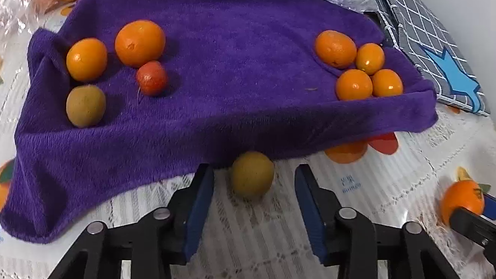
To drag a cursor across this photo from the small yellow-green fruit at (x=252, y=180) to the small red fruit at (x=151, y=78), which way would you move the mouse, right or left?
left
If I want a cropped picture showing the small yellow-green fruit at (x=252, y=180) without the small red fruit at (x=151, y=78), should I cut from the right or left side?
left
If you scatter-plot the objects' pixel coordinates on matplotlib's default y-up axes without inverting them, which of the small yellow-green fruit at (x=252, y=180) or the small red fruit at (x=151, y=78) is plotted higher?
the small yellow-green fruit
